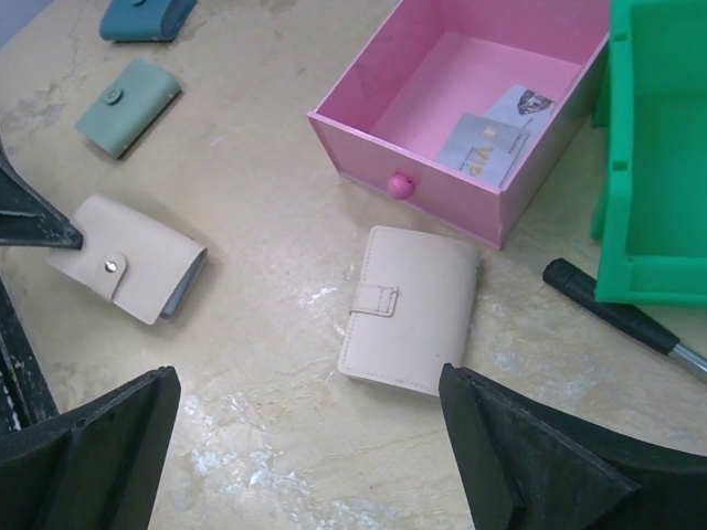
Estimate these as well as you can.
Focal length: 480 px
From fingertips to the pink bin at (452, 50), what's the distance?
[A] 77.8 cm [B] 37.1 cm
[B]
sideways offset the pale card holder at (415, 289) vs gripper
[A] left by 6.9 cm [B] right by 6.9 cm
[B]
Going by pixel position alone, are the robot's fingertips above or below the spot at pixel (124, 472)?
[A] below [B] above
[B]
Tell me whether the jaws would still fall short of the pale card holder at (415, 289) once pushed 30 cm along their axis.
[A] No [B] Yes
[A]
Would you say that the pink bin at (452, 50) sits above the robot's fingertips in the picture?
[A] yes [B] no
[A]
